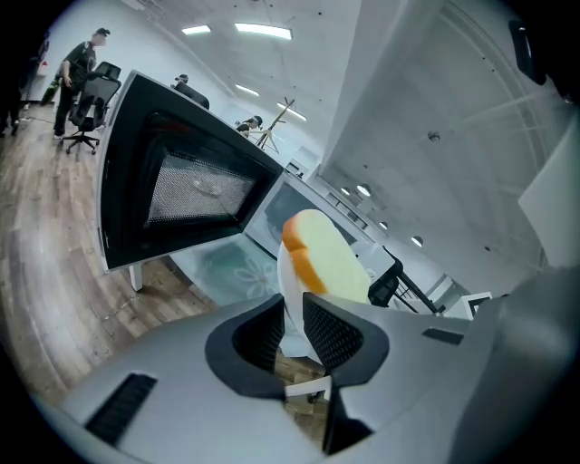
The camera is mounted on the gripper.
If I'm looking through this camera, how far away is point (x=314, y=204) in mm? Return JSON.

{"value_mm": 396}

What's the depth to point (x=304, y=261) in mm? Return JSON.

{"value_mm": 115}

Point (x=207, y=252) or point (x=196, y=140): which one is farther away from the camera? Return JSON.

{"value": "point (x=207, y=252)"}

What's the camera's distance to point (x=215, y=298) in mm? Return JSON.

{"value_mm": 299}

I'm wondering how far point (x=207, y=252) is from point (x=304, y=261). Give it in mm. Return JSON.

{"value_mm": 273}

